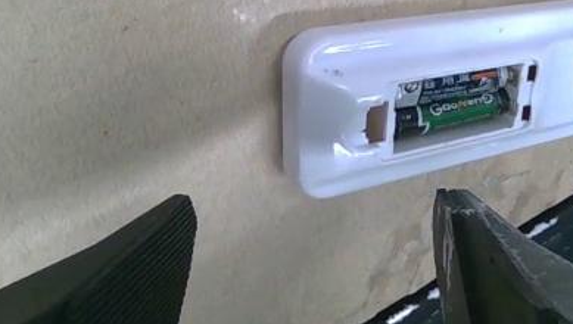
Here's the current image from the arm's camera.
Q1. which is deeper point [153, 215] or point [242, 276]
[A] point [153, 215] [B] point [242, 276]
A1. [B]

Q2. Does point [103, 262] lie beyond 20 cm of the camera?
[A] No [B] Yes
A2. [A]

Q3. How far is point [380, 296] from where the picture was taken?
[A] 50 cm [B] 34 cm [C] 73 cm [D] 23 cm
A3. [D]

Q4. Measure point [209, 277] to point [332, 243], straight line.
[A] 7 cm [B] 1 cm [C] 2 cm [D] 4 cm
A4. [D]

